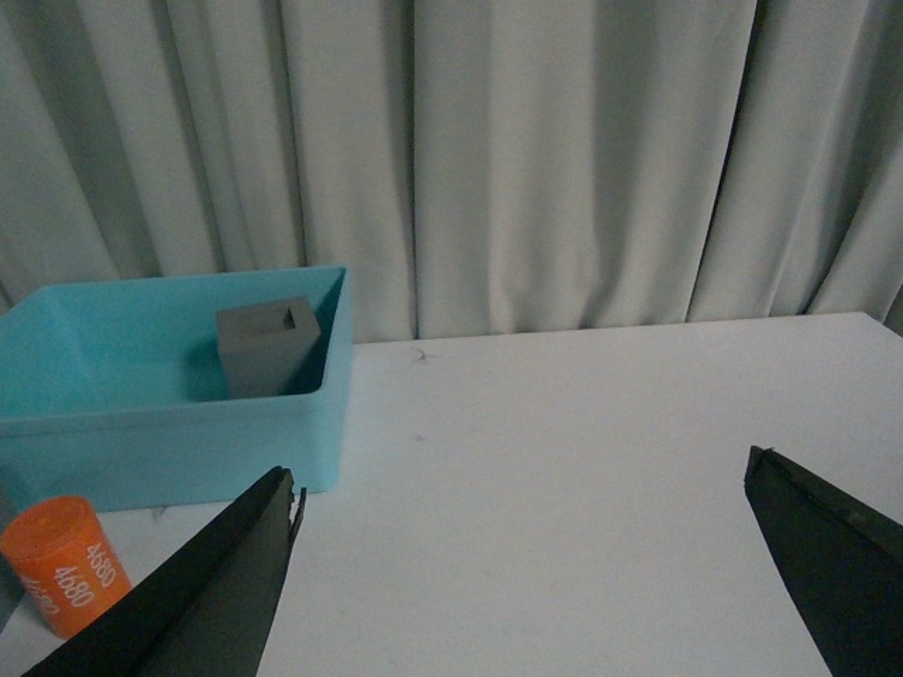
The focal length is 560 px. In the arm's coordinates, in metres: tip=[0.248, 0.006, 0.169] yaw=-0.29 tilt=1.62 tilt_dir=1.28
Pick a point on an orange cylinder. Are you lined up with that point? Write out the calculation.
Orange cylinder: at (64, 560)
Where the gripper would land if lowered straight down: below the image
Gap right in the image ≈ -0.237 m
Gap up in the image ≈ 0.146 m
Image right, in the arm's axes = (cos(yaw), sin(yaw)) = (cos(-0.29), sin(-0.29)) = (0.958, -0.286)
Image up, in the arm's axes = (-sin(yaw), cos(yaw)) = (0.286, 0.958)
Move = gap right × image right + gap up × image up = -0.237 × (0.958, -0.286) + 0.146 × (0.286, 0.958) = (-0.185, 0.208) m
Target = tip + move = (0.248, 0.006) + (-0.185, 0.208) = (0.063, 0.214) m
Distance to move = √((-0.185)² + 0.208²) = 0.278 m
Lined up (within 0.02 m)? 0.278 ≥ 0.02, so no
